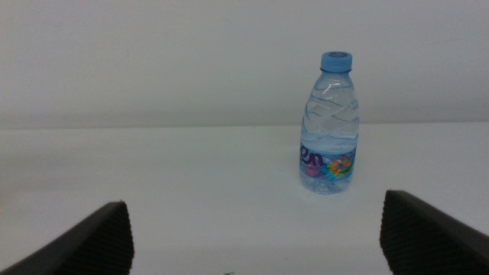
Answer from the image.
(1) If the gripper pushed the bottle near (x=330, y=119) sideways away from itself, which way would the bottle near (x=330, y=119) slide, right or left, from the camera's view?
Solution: Right
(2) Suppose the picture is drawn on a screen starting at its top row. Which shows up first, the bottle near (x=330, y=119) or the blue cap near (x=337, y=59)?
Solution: The blue cap
